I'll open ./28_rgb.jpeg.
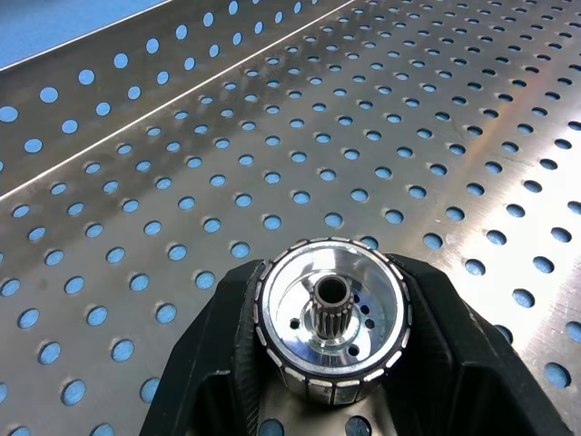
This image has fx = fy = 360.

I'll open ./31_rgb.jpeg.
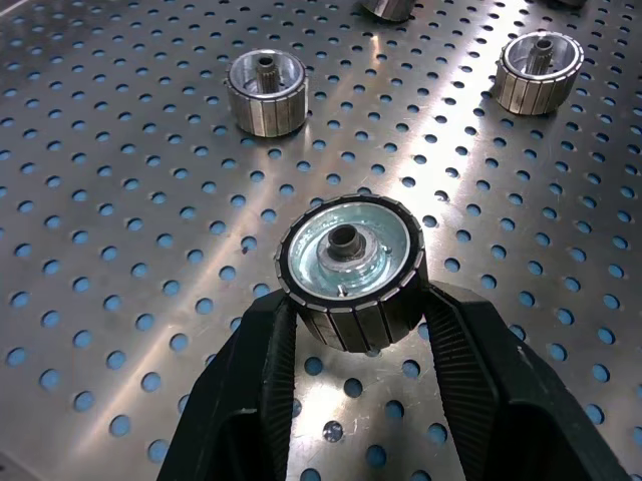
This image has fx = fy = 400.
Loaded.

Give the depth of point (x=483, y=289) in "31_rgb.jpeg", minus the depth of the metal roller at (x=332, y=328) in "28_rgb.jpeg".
8 cm
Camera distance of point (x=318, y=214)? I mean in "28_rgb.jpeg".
14 cm
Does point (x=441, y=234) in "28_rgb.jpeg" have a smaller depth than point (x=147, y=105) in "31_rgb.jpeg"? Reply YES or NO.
YES
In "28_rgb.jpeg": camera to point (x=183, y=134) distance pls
17 cm
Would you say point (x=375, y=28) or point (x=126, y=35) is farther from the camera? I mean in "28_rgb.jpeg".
point (x=375, y=28)
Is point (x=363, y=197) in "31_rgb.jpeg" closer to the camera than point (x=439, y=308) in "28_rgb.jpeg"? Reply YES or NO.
NO
